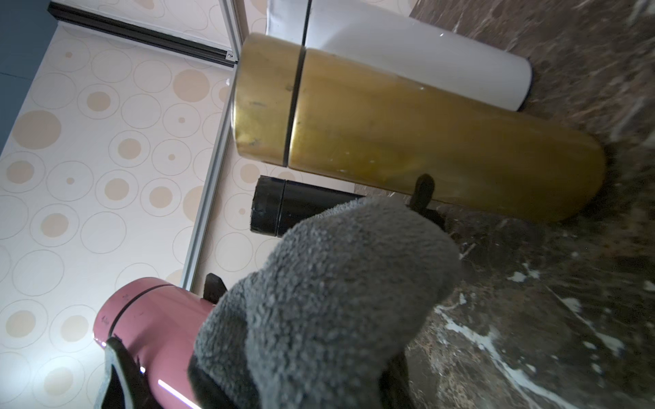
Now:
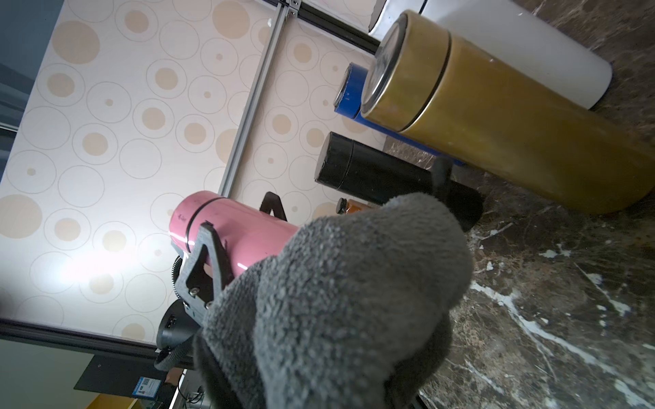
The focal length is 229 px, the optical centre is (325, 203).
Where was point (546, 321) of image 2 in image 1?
[533, 369]
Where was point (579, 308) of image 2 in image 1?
[566, 348]
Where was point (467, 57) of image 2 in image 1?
[325, 71]
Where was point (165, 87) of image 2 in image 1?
[128, 157]
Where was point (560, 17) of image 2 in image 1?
[476, 28]
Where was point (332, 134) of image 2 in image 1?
[261, 178]
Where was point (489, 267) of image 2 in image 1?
[462, 300]
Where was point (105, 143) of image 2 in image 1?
[66, 222]
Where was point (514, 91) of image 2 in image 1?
[395, 99]
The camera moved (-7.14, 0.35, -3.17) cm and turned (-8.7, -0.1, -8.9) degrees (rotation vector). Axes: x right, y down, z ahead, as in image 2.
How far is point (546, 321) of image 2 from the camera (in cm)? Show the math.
In image 1: (533, 369)
Lens distortion: small, but non-square pixels can throw off triangulation
Depth by eye ≈ 20.7 cm
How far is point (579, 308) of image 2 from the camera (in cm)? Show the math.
In image 1: (566, 348)
Lens distortion: small, but non-square pixels can throw off triangulation
Depth by eye ≈ 18.8 cm
